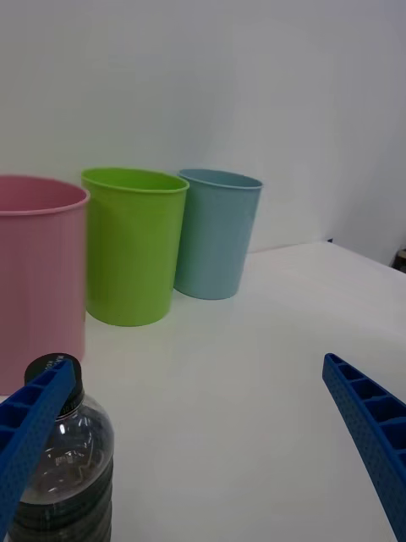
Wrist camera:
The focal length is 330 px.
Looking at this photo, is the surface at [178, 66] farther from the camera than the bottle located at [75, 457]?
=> Yes
